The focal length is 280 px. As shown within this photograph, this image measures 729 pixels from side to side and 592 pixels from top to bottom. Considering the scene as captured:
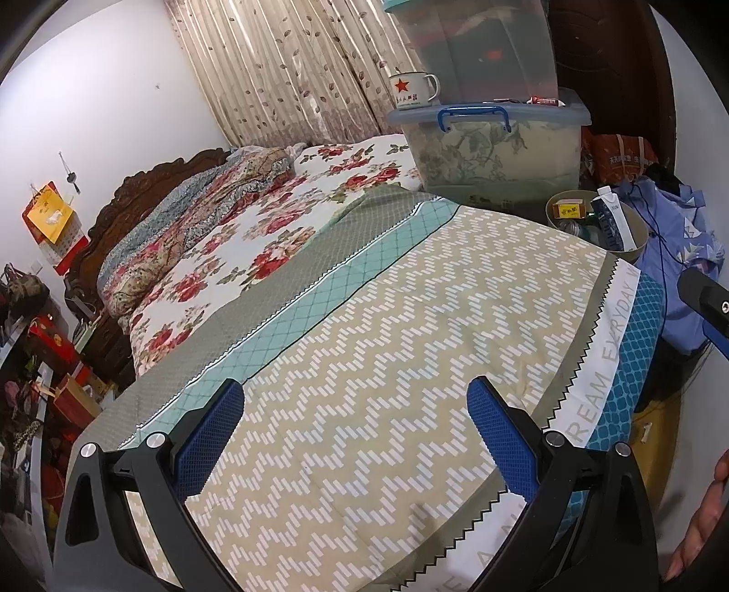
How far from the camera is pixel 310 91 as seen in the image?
1.241 meters

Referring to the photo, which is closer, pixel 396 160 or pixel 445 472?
pixel 445 472

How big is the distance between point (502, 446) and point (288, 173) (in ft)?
5.205

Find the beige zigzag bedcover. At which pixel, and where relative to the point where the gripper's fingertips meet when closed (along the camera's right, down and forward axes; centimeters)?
(387, 319), offset (3.7, -1.9, 20.5)

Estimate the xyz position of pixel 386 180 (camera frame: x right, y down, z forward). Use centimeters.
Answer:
(9.7, -42.0, 86.6)

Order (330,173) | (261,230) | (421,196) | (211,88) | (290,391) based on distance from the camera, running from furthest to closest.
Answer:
(211,88)
(330,173)
(261,230)
(421,196)
(290,391)

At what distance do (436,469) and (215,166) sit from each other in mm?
2503

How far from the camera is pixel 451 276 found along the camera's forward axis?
1.154 ft

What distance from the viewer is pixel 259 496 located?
0.701ft

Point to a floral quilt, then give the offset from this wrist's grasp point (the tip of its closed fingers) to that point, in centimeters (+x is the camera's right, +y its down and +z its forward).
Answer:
(274,228), offset (-29.2, -30.9, 79.9)

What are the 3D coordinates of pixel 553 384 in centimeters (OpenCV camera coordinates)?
(17.9, 7.2, 20.3)

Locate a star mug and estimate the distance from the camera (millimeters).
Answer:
[413, 91], 473 millimeters

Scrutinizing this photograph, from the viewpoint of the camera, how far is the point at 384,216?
549 millimetres

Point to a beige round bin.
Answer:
(638,228)

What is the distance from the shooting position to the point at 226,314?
0.491 metres

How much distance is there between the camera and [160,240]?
4.283 feet

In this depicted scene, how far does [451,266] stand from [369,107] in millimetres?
1253

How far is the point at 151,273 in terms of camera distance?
3.500ft

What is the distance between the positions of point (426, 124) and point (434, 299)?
1.426 feet

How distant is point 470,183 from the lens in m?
0.563

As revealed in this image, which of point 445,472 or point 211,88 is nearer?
point 445,472
